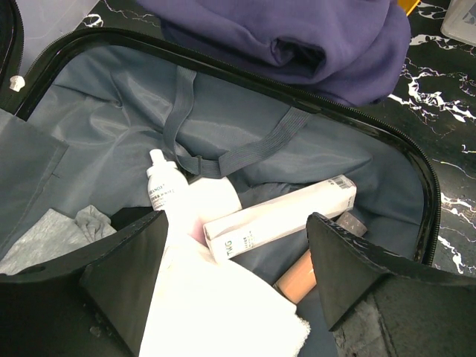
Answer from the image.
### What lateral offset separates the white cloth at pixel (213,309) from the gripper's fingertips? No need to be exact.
22 millimeters to the left.

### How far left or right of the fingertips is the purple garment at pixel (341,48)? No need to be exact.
83 millimeters to the right.

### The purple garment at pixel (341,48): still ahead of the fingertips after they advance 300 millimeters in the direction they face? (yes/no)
No.

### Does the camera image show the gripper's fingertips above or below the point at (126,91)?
Below.

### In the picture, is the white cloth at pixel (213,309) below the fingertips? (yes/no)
Yes.

